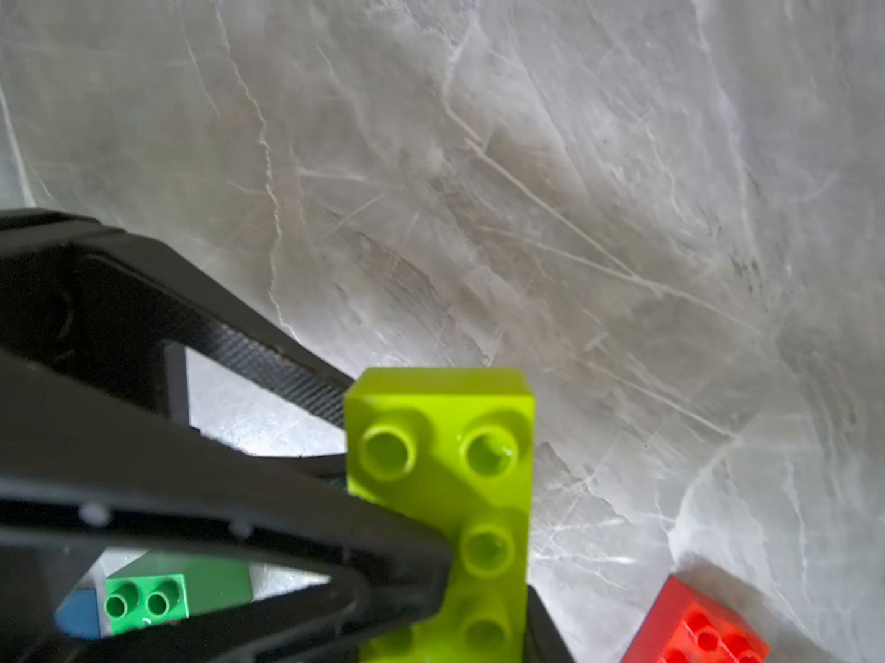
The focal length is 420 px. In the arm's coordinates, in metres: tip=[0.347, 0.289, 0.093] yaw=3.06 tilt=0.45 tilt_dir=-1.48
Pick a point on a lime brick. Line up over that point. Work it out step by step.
Lime brick: at (491, 495)
Where the gripper would land: (442, 609)
Gap right in the image ≈ 0.011 m
Gap up in the image ≈ 0.031 m
Image right, in the arm's axes = (cos(yaw), sin(yaw)) = (cos(3.06), sin(3.06)) = (-0.997, 0.082)
Image up, in the arm's axes = (-sin(yaw), cos(yaw)) = (-0.082, -0.997)
Move = gap right × image right + gap up × image up = 0.011 × (-0.997, 0.082) + 0.031 × (-0.082, -0.997) = (-0.014, -0.030) m
New position = tip + move = (0.347, 0.289) + (-0.014, -0.030) = (0.333, 0.259) m
Length of the move = √((-0.014)² + (-0.030)²) = 0.033 m
Already lined up (within 0.02 m)? 0.033 ≥ 0.02, so no
